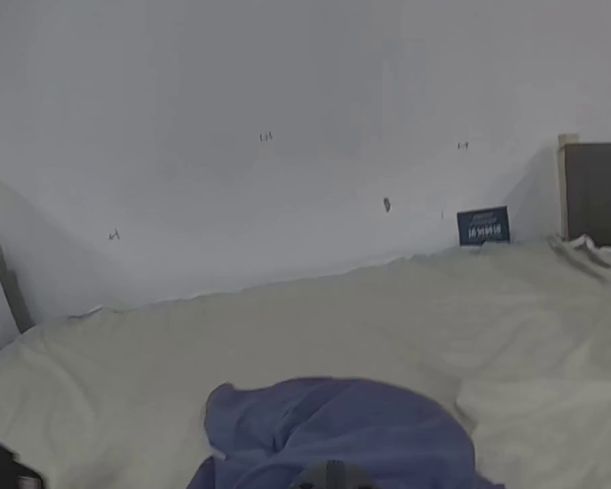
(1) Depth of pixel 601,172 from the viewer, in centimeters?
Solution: 79.4 cm
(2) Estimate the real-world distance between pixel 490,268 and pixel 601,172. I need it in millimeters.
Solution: 412 mm
